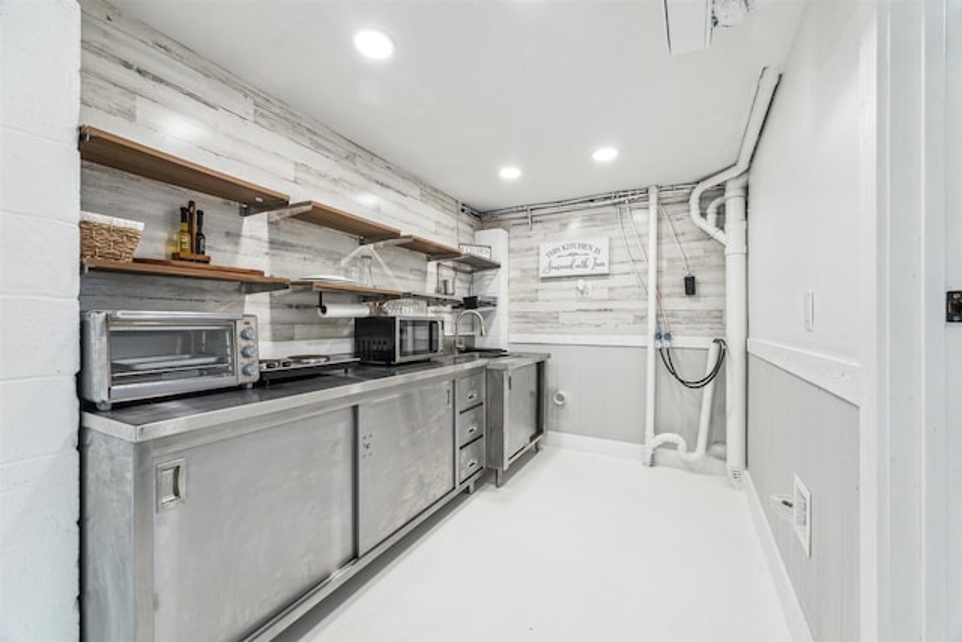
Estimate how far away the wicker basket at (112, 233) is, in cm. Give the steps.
Edge pixels: (79, 228), (144, 228)
True size: about 21.4 cm
Apparent size = 144 - 79 = 65 px
Focal length: about 390 px
Depth = focal length * true size / apparent size = 390 * 21.4 / 65 = 128.4 cm
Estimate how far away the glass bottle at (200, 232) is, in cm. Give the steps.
Edge pixels: (200, 209), (200, 255)
True size: about 19.5 cm
Apparent size = 255 - 209 = 46 px
Depth = focal length * true size / apparent size = 390 * 19.5 / 46 = 165.3 cm
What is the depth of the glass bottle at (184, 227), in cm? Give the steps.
Edge pixels: (185, 206), (184, 253)
True size: about 19.7 cm
Apparent size = sqrt((185 - 184)^2 + (253 - 206)^2) = 47 px
Depth = focal length * true size / apparent size = 390 * 19.7 / 47 = 163.5 cm
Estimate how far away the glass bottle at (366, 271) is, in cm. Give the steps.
Edge pixels: (367, 256), (367, 285)
True size: about 20.1 cm
Apparent size = 285 - 256 = 29 px
Depth = focal length * true size / apparent size = 390 * 20.1 / 29 = 270.3 cm
